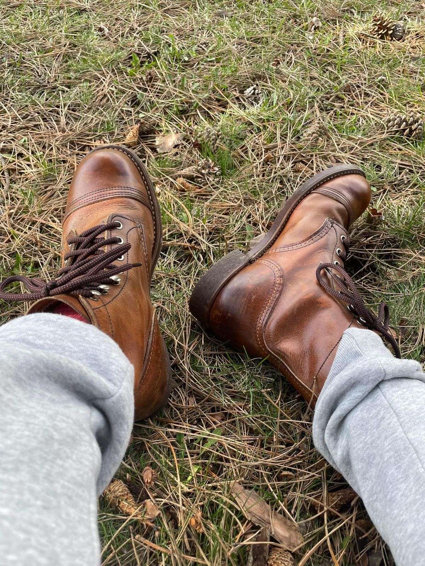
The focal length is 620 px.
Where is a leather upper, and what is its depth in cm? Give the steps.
Pixel: (131, 295)
Edge pixels: (99, 150), (147, 415)
Size in the image = √((147 - 99)² + (415 - 150)²) = 269 px
Physical size ≈ 25.7 cm
Depth = focal length × physical size / size in the image = 620 × 25.7 / 269 = 59.2 cm
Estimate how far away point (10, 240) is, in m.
0.672
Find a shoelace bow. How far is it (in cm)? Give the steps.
Pixel: (356, 300)
Edge pixels: (324, 264), (401, 356)
Size in the image = √((401 - 324)² + (356 - 264)²) = 120 px
Physical size ≈ 10.9 cm
Depth = focal length × physical size / size in the image = 620 × 10.9 / 120 = 56.3 cm
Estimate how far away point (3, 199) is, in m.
0.704
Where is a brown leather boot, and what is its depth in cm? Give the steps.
Pixel: (294, 283)
Edge pixels: (260, 356), (347, 166)
Size in the image = √((347 - 260)² + (356 - 166)²) = 209 px
Physical size ≈ 20.0 cm
Depth = focal length × physical size / size in the image = 620 × 20.0 / 209 = 59.3 cm
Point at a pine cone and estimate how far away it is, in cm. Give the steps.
Pixel: (200, 172)
Edge pixels: (174, 177), (220, 169)
Size in the image = √((220 - 174)² + (177 - 169)²) = 47 px
Physical size ≈ 5.4 cm
Depth = focal length × physical size / size in the image = 620 × 5.4 / 47 = 71.2 cm
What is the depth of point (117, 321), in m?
0.513
